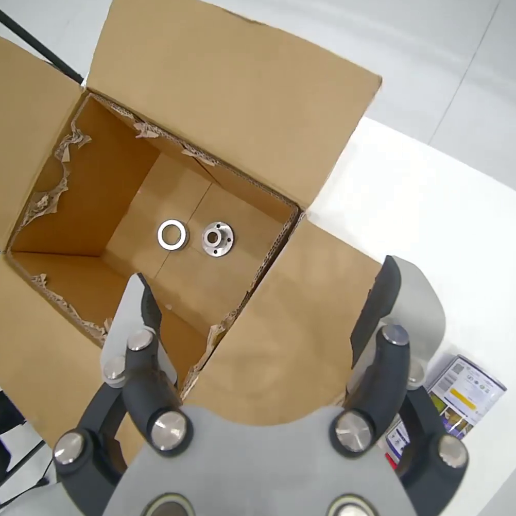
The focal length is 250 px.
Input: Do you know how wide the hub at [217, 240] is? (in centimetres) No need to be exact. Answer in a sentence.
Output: The real width of the hub at [217, 240] is roughly 5 centimetres.
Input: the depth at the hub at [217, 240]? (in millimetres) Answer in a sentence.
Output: The camera sees the hub at [217, 240] at a depth of 403 millimetres.
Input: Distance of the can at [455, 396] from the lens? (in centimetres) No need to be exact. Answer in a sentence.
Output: The z-distance from the camera to the can at [455, 396] is 29 centimetres.
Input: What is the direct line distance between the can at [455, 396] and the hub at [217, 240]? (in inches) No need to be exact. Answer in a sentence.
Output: Taking depth into account, the can at [455, 396] and the hub at [217, 240] are 15 inches apart.
